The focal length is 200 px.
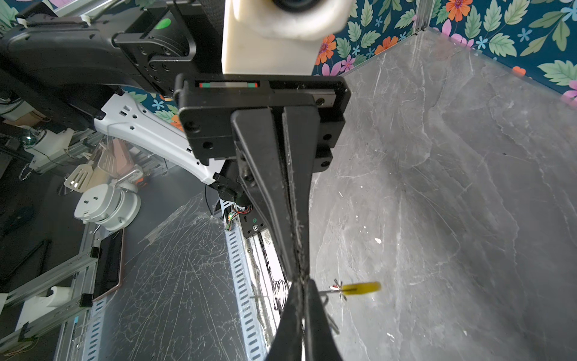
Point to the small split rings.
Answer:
[279, 292]

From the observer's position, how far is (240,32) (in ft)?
0.307

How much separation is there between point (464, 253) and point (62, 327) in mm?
927

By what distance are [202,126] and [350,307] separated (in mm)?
395

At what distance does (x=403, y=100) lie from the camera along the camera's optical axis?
22.63 inches

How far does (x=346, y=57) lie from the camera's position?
73.5cm

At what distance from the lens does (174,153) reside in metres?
0.370

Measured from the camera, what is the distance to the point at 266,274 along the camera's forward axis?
440mm

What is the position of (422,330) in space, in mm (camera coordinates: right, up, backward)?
(197, -243, -335)

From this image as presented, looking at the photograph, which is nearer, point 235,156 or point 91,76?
point 235,156

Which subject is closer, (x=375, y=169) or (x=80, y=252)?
(x=375, y=169)

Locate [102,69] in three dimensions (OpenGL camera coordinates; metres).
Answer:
(-0.195, 0.095, -0.197)

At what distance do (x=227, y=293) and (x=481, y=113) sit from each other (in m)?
0.712

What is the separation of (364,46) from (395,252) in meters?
0.667

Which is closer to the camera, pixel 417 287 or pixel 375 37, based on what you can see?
pixel 417 287

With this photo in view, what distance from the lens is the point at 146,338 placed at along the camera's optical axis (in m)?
0.436

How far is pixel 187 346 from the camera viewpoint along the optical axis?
40.8 centimetres

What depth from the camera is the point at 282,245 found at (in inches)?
3.77
